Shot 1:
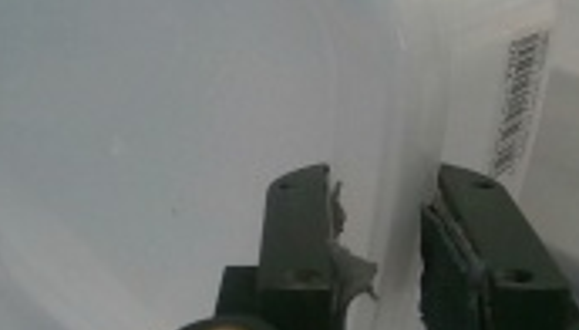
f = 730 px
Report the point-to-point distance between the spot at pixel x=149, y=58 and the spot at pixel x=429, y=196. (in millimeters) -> 64
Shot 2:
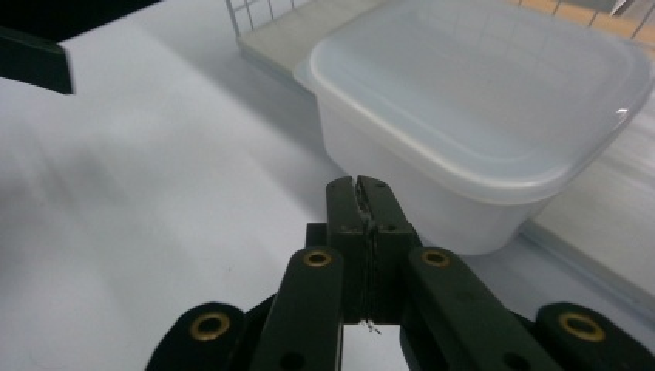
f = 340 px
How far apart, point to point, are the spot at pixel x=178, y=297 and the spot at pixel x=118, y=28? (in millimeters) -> 331
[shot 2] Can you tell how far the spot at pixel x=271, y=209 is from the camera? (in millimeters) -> 208
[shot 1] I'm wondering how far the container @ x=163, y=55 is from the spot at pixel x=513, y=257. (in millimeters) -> 80
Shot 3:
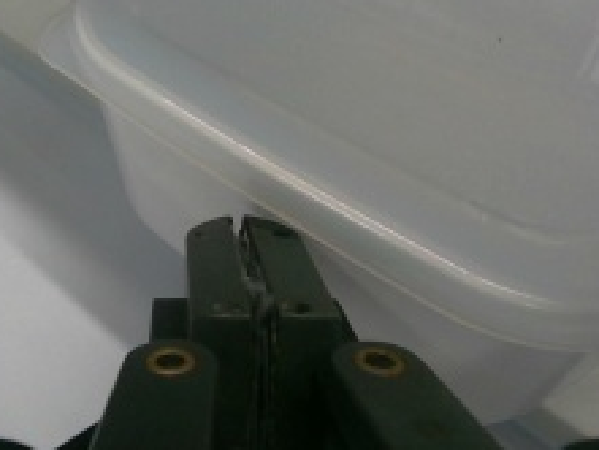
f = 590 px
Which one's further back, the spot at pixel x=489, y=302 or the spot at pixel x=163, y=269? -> spot at pixel x=163, y=269
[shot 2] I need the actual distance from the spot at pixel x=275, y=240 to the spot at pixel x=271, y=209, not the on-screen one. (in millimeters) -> 22
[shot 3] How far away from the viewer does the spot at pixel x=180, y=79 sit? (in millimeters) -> 94
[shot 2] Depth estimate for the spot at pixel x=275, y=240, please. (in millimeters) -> 195
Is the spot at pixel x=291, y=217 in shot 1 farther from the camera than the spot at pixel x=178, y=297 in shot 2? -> no
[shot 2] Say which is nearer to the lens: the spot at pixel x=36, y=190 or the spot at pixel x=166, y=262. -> spot at pixel x=166, y=262
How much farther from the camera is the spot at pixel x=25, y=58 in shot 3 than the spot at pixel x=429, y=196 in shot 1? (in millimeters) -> 104
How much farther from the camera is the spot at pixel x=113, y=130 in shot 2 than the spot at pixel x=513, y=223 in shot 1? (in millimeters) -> 179
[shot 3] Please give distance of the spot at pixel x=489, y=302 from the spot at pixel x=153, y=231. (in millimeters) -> 118
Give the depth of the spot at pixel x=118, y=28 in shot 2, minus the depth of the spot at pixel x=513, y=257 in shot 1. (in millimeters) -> 286
